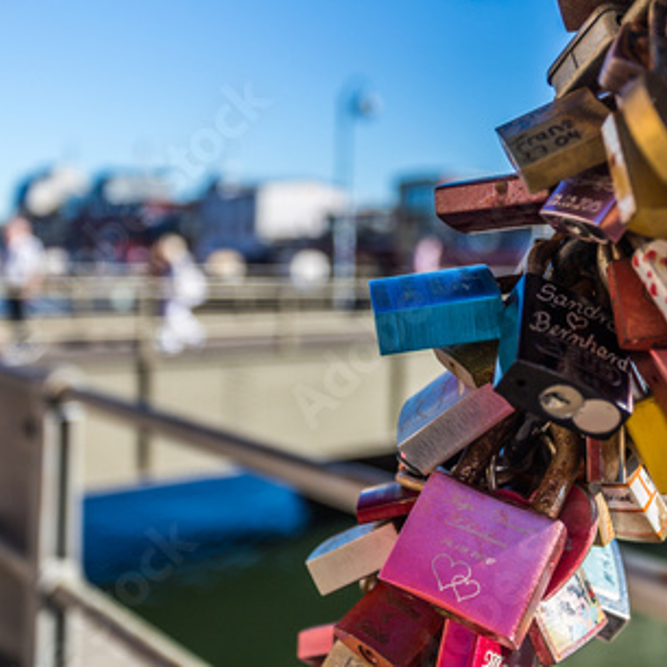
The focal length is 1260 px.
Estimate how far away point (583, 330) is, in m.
0.353
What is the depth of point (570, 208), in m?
0.337
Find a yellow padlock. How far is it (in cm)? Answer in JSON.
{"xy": [663, 447], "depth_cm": 37.5}
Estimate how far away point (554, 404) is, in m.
0.336
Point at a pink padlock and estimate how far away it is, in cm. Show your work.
Pixel: (487, 543)
Edges: (434, 604), (578, 437)
Span in pixels = √((578 - 434)² + (604 - 437)²) = 221 px
Physical span ≈ 6.4 cm
Distance = focal length · physical span / span in pixels = 1260 · 6.4 / 221 = 36.5 cm
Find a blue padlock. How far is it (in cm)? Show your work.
Pixel: (437, 308)
Edges: (373, 317), (500, 299)
Span in pixels = √((500 - 373)² + (317 - 299)²) = 128 px
Physical span ≈ 3.7 cm
Distance = focal length · physical span / span in pixels = 1260 · 3.7 / 128 = 36.4 cm
